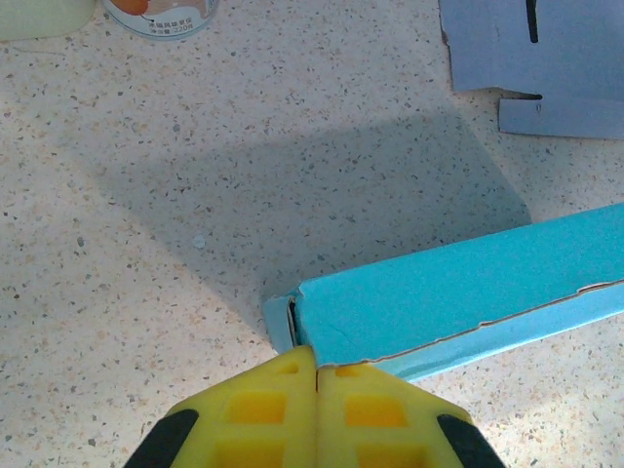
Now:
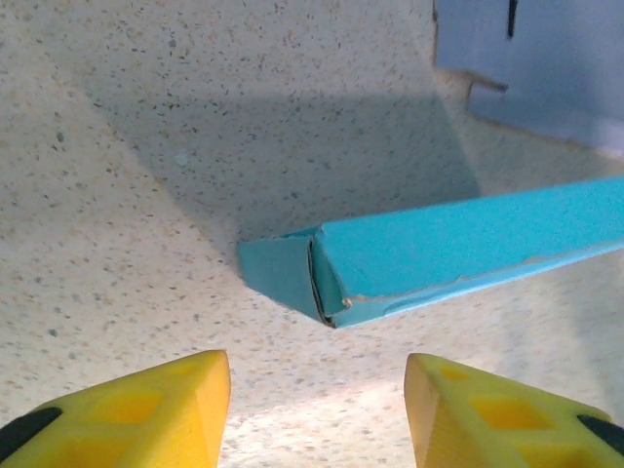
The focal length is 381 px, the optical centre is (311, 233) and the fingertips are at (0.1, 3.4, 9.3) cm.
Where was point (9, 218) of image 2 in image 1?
[40, 331]
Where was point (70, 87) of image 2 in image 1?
[85, 191]
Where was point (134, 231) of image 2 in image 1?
[160, 324]
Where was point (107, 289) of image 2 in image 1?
[140, 388]
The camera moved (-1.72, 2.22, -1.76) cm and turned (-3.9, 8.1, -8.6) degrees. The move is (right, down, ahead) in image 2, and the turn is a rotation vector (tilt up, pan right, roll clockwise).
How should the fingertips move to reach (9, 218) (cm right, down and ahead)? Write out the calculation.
In image 1: (40, 331)
Lens distortion: small
Without the rotation = (40, 331) rotated by (3.9, -8.1, 8.6) degrees = (-58, 264)
Shift in x = -58 - 9 = -67 px
Pixels from centre = -58 - 311 = -369 px
Depth = (focal length * move right - pixels from centre * move ahead) / shift = (381 * (-1.72) - (-369) * (-1.76)) / (-67) = (-655.32 - 649.44) / (-67) = -1304.76 / (-67) = 19.5 cm
Right of the camera: about -15.7 cm
Down from the camera: about -0.8 cm
Offset = (right, down, depth) - fingertips = (-15.7, -0.8, 19.5) - (0.1, 3.4, 9.3) = (-15.8, -4.2, 10.2) cm
If I closed now, would that point be between the fingertips? no
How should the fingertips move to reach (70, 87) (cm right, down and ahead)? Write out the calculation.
In image 1: (85, 191)
Lens distortion: small
Without the rotation = (85, 191) rotated by (3.9, -8.1, 8.6) degrees = (14, 117)
Shift in x = 14 - 70 = -56 px
Pixels from centre = 14 - 311 = -297 px
Depth = (focal length * move right - pixels from centre * move ahead) / shift = (381 * (-1.72) - (-297) * (-1.76)) / (-56) = (-655.32 - 522.72) / (-56) = -1178.04 / (-56) = 21.0 cm
Right of the camera: about -13.5 cm
Down from the camera: about -8.2 cm
Offset = (right, down, depth) - fingertips = (-13.5, -8.2, 21.0) - (0.1, 3.4, 9.3) = (-13.6, -11.6, 11.7) cm
If I closed now, would that point be between the fingertips? no
